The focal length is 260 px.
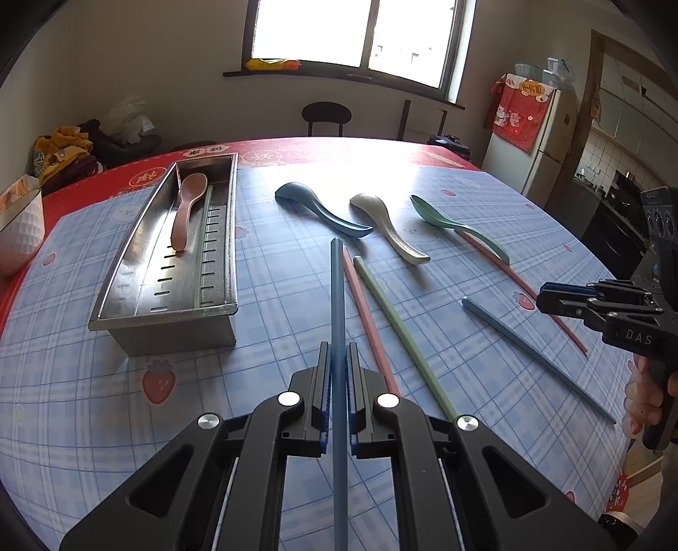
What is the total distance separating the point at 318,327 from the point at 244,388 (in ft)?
0.209

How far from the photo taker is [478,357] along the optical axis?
0.548 feet

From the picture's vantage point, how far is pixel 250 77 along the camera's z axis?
87.9 centimetres

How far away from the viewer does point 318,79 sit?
1.012 metres

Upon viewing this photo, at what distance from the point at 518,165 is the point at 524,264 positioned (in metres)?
1.688

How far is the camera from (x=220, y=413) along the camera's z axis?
120 mm

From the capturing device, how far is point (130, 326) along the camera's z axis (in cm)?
10.6

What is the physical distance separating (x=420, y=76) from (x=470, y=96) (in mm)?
408

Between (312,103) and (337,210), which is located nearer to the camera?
(337,210)

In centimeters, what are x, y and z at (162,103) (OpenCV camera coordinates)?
(-78.2, -79.9, 76.3)

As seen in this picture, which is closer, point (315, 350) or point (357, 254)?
point (315, 350)

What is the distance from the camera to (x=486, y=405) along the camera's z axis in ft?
0.454

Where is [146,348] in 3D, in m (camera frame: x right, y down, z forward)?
(-0.120, 0.042, 0.128)

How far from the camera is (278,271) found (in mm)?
208

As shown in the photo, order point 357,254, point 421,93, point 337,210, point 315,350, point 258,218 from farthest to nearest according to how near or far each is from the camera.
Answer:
point 421,93
point 337,210
point 258,218
point 357,254
point 315,350

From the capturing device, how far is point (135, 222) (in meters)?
0.170

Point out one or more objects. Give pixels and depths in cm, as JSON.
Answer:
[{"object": "bench", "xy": [276, 271], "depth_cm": 20.7}, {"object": "steel tray", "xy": [126, 271], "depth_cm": 14.7}, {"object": "blue chopstick", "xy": [337, 297], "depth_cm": 15.6}]

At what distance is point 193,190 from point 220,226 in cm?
8.7
